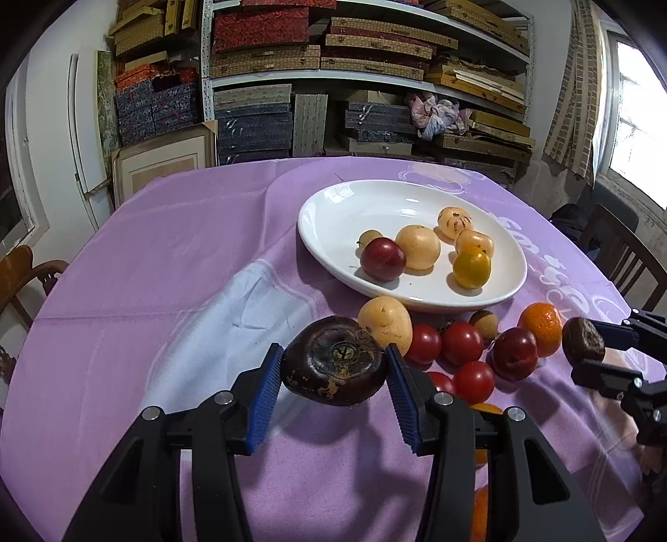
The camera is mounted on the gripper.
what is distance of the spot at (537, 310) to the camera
roughly 16.3 centimeters
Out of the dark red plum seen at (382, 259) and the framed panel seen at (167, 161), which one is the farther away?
the framed panel
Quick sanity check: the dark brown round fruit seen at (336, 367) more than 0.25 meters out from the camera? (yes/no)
no
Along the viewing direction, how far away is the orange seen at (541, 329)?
roughly 15.3 centimeters
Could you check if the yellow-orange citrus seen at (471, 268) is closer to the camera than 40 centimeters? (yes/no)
yes
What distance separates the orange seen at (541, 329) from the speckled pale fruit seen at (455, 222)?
roughly 16.2 centimeters
